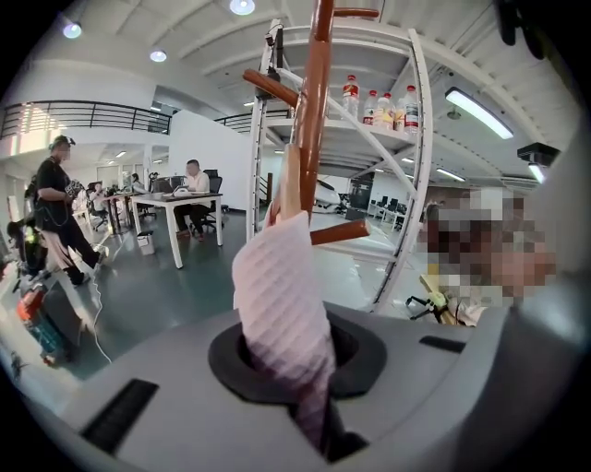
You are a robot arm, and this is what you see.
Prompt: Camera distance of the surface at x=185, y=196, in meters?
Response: 1.196 m.

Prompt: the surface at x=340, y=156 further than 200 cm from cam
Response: No.

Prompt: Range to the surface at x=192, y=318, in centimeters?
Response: Maybe 81.5 cm.

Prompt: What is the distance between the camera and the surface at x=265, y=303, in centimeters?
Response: Around 6.7 cm.

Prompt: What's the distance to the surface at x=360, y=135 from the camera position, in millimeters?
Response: About 422 mm from the camera.

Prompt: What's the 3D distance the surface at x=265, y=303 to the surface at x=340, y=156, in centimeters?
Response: Around 100.6 cm, point to point.

